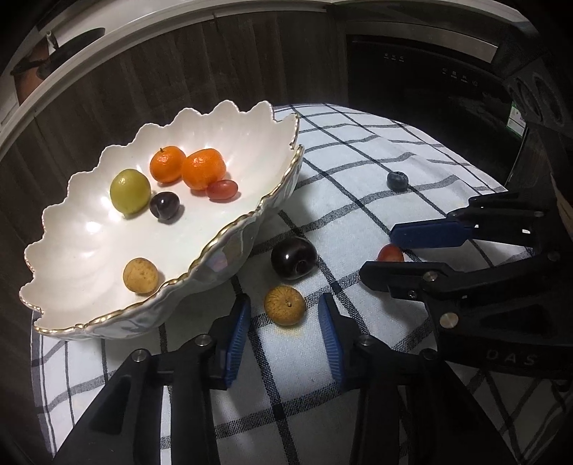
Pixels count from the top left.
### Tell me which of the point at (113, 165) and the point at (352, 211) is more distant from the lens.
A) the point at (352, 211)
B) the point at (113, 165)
B) the point at (113, 165)

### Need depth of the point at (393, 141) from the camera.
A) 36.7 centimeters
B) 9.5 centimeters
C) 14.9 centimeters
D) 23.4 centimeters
D) 23.4 centimeters

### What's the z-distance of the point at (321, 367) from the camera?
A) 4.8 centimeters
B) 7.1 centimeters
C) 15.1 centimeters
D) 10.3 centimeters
D) 10.3 centimeters

